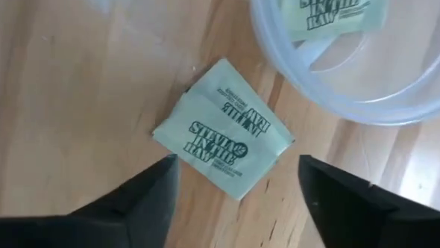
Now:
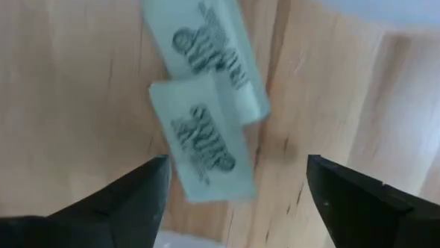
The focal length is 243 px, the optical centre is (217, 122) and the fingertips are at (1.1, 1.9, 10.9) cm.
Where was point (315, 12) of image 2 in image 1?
[301, 92]
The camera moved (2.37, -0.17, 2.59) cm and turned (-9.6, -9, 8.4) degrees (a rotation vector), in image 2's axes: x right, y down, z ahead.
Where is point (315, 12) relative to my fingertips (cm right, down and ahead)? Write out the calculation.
In image 1: (301, 92)
Lens distortion: small
Corrected for the turn = (301, 92) rotated by (9.6, 9, -8.4) degrees = (342, 29)
Shift in x = 342 - 315 = 27 px
Pixels from centre = 342 - 217 = 125 px
Depth = (focal length * move right - pixels from centre * move ahead) / shift = (243 * 2.37 - 125 * 2.59) / 27 = (575.91 - 323.75) / 27 = 252.16 / 27 = 9.3 cm
Right of the camera = (x - centre x) * depth / focal length = (315 - 217) * 9.3 / 243 = 3.8 cm
Down from the camera = (y - centre y) * depth / focal length = (12 - 122) * 9.3 / 243 = -4.2 cm
From the fingertips = (right, down, depth) - fingertips = (3.8, -4.2, 9.3) - (1.1, 1.9, 10.9) = (2.7, -6.1, -1.6) cm
Between the fingers? no
